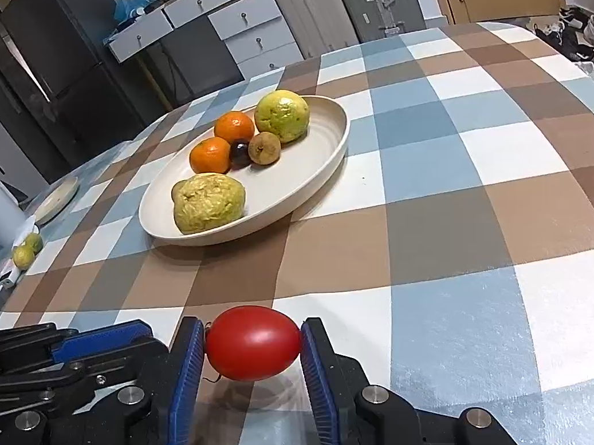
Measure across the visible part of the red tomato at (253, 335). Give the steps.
Actual span ≈ 2.7 cm
Edge pixels: (253, 305), (253, 380)
Span in pixels = 380 − 305 = 75 px
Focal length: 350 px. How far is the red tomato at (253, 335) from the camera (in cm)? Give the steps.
Depth = focal length × actual span ÷ span in pixels = 350 × 2.7 ÷ 75 = 12.6 cm
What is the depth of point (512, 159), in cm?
18.5
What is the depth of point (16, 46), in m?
1.881
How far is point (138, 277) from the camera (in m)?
0.285
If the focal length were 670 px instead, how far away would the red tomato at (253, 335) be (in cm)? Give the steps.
Depth = focal length × actual span ÷ span in pixels = 670 × 2.7 ÷ 75 = 24.1 cm
